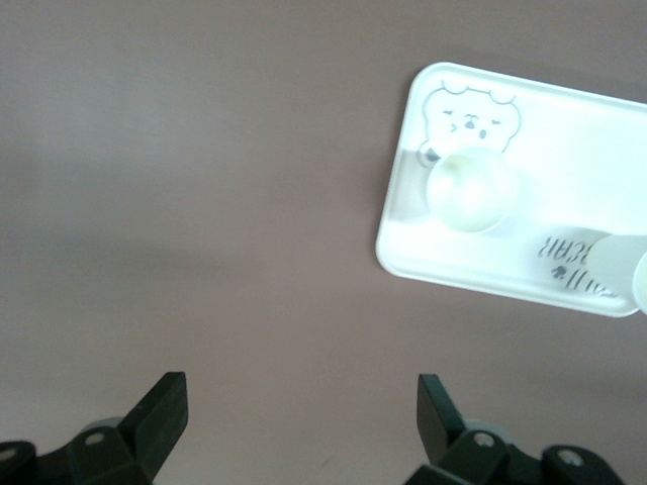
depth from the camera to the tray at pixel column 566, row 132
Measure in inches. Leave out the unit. 15.8
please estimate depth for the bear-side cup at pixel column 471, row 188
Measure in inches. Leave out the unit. 16.1
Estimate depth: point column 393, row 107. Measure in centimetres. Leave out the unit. 40.0
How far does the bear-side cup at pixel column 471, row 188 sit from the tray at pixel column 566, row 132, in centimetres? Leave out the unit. 11.2
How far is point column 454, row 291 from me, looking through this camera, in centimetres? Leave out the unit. 43.3
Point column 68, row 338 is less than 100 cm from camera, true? Yes
